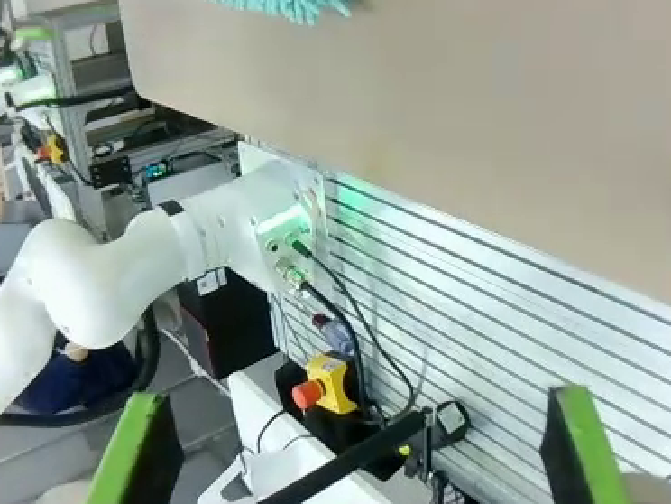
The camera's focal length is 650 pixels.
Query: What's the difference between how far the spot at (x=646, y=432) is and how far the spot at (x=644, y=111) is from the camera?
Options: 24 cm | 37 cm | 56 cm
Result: 24 cm
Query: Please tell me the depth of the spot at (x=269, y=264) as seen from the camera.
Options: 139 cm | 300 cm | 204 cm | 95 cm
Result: 95 cm
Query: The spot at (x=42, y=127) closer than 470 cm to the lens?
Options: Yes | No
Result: Yes
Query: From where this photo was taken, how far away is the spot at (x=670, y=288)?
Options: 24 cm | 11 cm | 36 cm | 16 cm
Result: 36 cm
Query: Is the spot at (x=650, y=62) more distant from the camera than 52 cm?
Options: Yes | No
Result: No
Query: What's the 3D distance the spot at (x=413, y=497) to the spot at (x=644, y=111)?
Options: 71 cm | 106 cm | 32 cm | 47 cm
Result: 71 cm
